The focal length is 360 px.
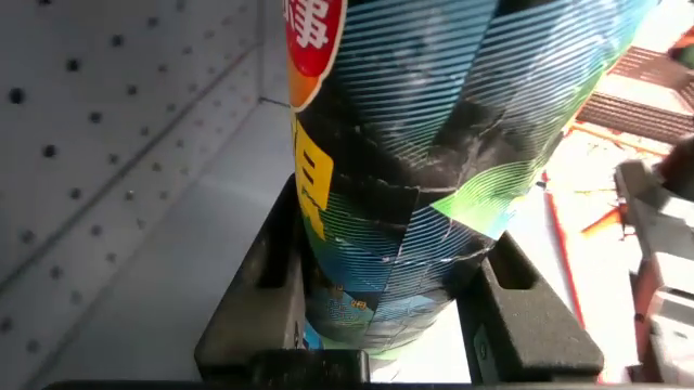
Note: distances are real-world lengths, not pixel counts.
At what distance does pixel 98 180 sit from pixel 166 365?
9.3cm

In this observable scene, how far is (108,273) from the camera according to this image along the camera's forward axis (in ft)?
0.61

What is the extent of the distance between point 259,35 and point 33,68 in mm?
194

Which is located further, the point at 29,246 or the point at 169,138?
the point at 169,138

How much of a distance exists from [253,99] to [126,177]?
154mm

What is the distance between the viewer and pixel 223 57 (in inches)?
9.62

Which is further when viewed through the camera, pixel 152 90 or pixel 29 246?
pixel 152 90

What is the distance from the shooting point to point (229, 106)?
0.27 m

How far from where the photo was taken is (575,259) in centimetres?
25.7

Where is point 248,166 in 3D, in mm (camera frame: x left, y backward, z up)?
(74, -268, 26)

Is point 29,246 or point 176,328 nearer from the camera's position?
point 29,246

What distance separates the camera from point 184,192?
0.788 ft

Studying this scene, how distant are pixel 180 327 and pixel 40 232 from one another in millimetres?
76

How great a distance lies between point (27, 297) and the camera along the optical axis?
14.5cm

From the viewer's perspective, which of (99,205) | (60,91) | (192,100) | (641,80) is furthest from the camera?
(641,80)

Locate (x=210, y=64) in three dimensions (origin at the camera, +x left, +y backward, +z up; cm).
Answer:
(8.9, -23.0, 8.9)

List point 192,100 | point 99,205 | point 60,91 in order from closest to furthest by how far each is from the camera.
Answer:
point 60,91, point 99,205, point 192,100

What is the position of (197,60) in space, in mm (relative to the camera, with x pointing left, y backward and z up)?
(91, -215, 86)

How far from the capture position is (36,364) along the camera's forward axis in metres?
0.16

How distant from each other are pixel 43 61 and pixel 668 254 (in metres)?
0.61

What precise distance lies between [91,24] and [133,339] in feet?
0.46

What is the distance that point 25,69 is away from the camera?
0.388 ft

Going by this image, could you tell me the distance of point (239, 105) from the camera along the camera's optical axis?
28.9 cm
